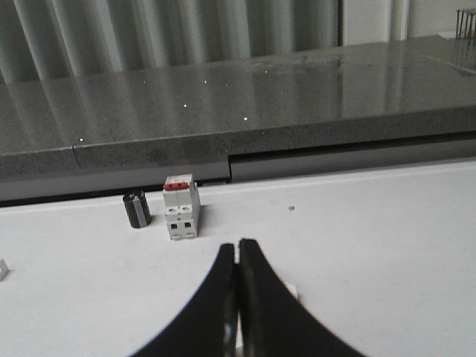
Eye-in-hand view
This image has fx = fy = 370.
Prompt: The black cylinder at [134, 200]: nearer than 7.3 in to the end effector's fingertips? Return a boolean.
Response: false

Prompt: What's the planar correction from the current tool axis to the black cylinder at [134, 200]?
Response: left: 5.5 in, down: 5.5 in

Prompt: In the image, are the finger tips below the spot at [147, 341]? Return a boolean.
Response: false

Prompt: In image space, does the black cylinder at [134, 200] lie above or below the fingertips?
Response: above

